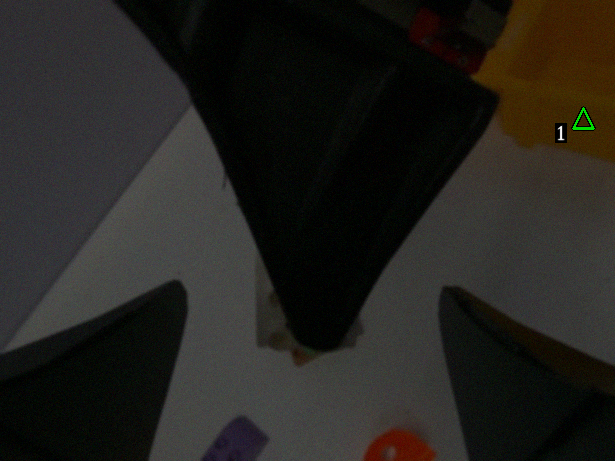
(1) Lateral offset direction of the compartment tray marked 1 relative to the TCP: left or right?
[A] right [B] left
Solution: A
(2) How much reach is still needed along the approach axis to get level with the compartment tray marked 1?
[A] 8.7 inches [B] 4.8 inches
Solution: A
